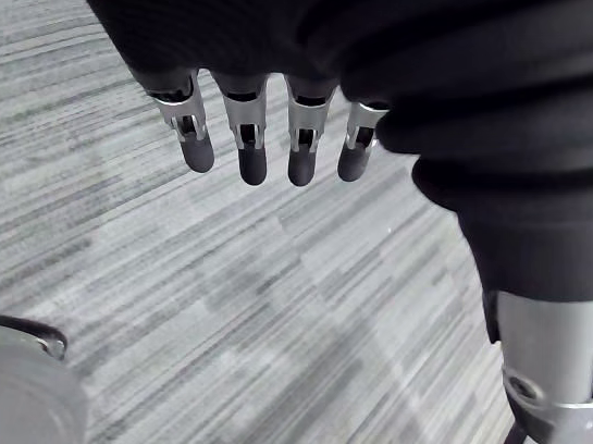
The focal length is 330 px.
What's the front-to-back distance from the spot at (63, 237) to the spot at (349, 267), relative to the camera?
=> 25.3 cm
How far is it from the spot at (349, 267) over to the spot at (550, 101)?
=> 72.8 cm
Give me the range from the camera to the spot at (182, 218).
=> 58.9 cm
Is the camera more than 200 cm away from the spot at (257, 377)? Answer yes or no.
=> no
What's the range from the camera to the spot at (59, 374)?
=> 48.1 cm
